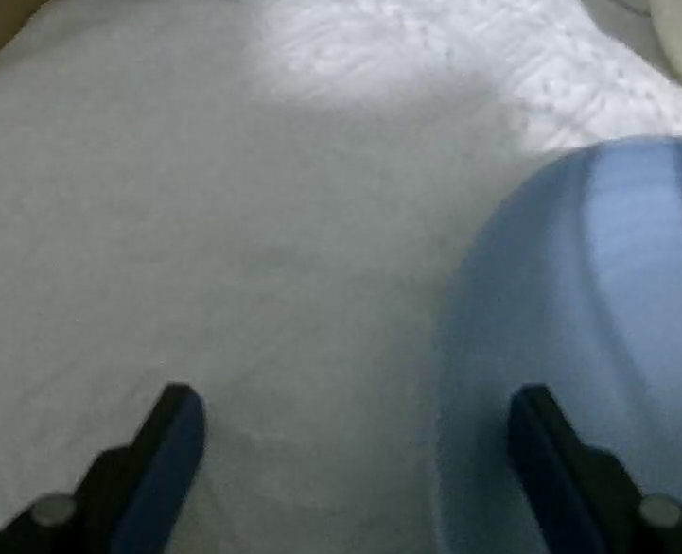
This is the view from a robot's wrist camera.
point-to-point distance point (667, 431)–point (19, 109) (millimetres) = 240
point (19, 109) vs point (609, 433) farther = point (19, 109)
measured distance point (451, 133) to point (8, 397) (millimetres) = 160
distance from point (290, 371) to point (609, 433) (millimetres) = 79
